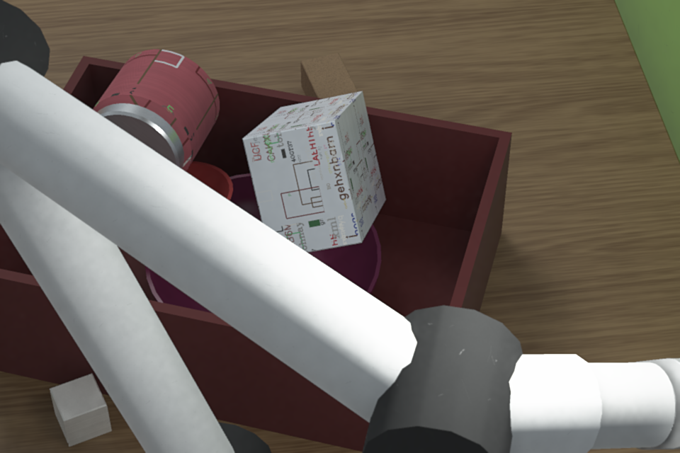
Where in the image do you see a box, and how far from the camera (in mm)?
(316,172), 1134 mm

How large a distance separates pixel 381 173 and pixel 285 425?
0.255 m

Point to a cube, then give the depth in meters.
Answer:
(81, 410), 1.176 meters

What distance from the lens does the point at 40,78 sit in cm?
79.5

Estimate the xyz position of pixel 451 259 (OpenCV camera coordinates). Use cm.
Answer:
(9.7, 2.9, 132.7)

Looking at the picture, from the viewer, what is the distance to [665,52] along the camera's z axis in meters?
1.633

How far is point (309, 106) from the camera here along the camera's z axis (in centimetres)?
124.6

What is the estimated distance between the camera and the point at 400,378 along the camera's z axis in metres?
0.694

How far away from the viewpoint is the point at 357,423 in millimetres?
1166

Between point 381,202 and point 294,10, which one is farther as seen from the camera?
point 294,10

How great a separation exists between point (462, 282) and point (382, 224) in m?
0.215

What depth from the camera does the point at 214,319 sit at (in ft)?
3.698

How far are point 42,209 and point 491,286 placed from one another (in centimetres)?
55.2

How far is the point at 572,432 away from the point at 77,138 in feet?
0.928

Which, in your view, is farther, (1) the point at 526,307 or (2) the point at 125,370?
(1) the point at 526,307

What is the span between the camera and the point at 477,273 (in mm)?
1208

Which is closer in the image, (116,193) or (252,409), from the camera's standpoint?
(116,193)

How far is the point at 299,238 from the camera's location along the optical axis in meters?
1.147

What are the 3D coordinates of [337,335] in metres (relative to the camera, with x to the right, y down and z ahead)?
(-0.001, 0.051, 0.709)
